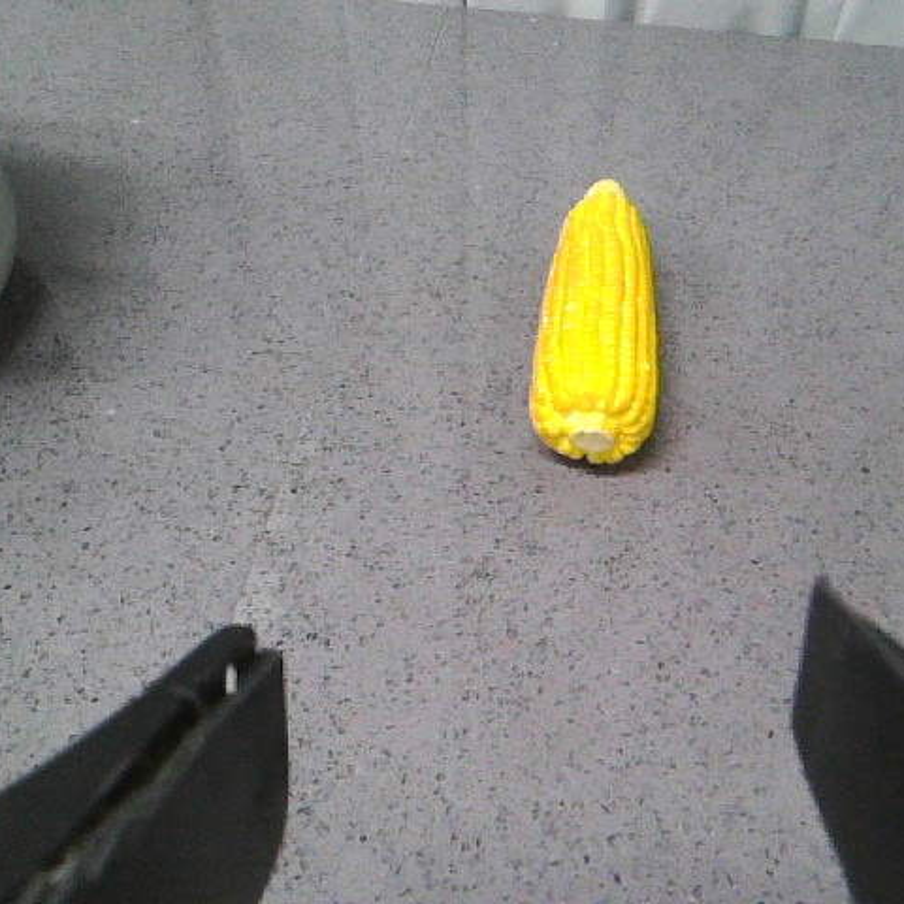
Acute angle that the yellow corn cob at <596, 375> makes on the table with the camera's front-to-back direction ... 7°
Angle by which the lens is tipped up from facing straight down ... 42°
